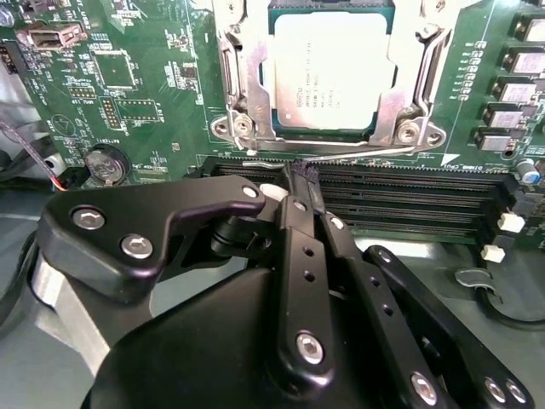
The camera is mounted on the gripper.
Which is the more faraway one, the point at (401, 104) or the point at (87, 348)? The more distant is the point at (401, 104).
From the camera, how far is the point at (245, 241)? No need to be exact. Roughly 11 cm from the viewpoint.
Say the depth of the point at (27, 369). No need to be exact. Estimated at 14 cm.
